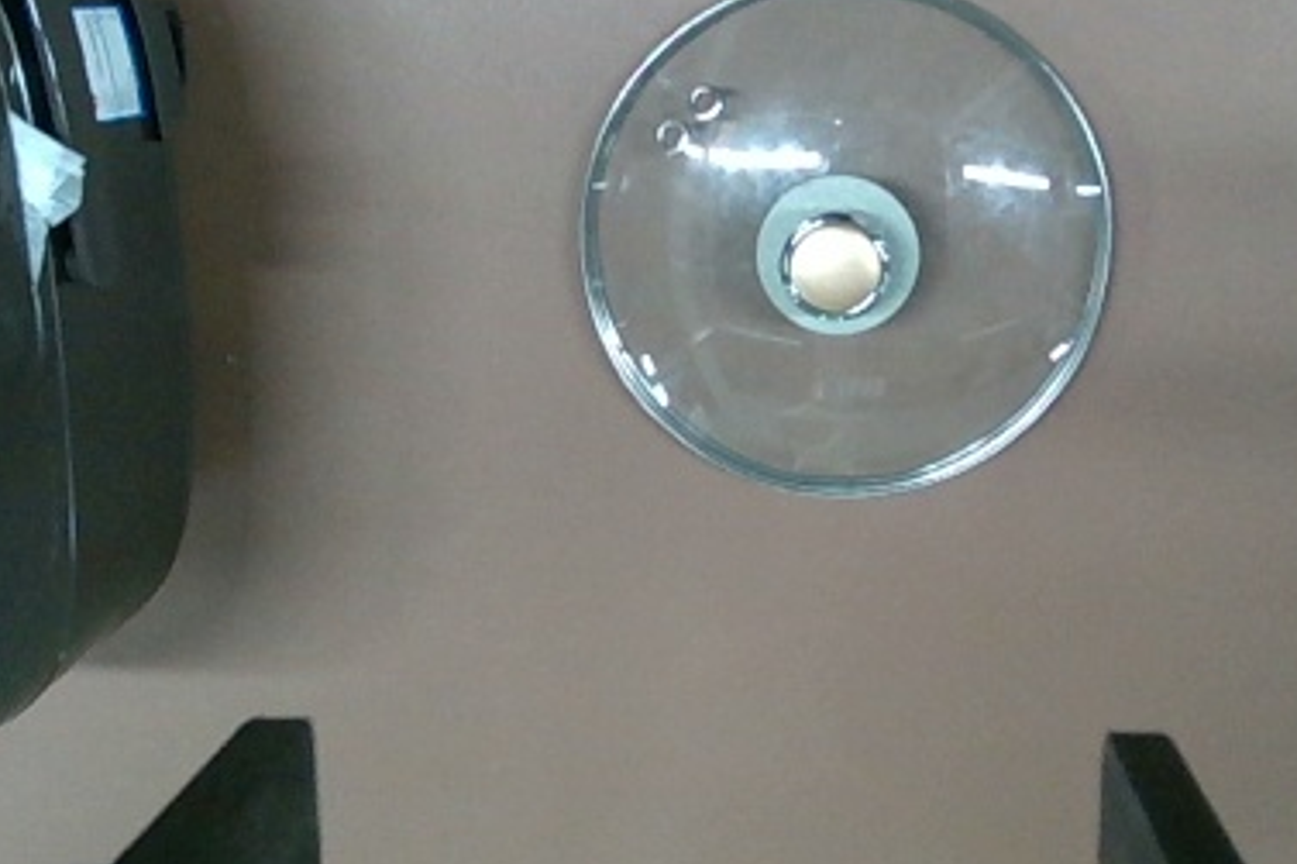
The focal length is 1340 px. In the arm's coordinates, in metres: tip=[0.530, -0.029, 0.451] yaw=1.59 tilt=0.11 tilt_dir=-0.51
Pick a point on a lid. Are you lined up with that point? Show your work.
Lid: at (848, 201)
Where the gripper would land: (824, 275)
Offset right in the image ≈ 0.011 m
Offset up in the image ≈ 0.028 m
Image right, in the arm's axes = (cos(yaw), sin(yaw)) = (cos(1.59), sin(1.59)) = (-0.019, 1.000)
Image up, in the arm's axes = (-sin(yaw), cos(yaw)) = (-1.000, -0.019)
Move = offset right × image right + offset up × image up = 0.011 × (-0.019, 1.000) + 0.028 × (-1.000, -0.019) = (-0.028, 0.010) m
Target = tip + move = (0.530, -0.029) + (-0.028, 0.010) = (0.502, -0.019) m
Distance to move = √((-0.028)² + 0.010²) = 0.030 m
Lined up (within 0.02 m)? 0.030 ≥ 0.02, so no
